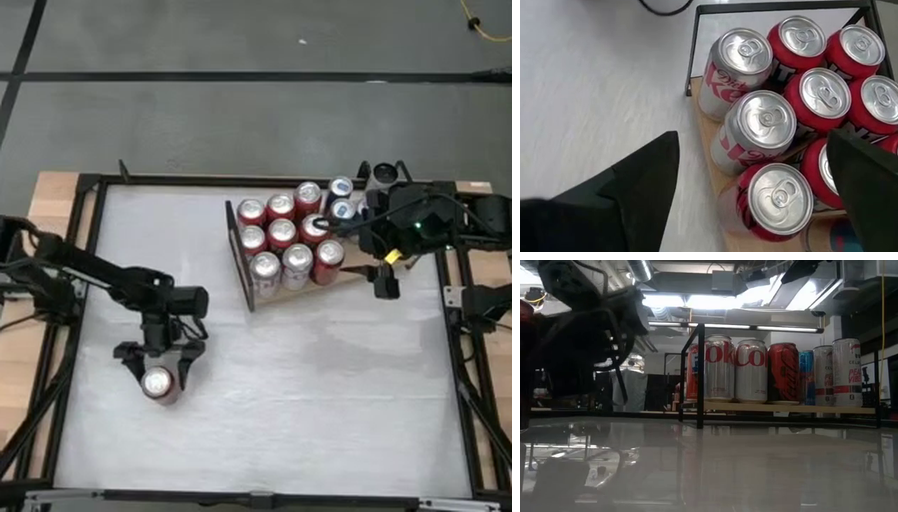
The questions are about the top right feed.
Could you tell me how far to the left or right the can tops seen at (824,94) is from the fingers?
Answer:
8.3 centimetres to the right to line up with the can tops seen at (824,94).
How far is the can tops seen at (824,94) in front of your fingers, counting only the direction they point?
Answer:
16.2 centimetres more.
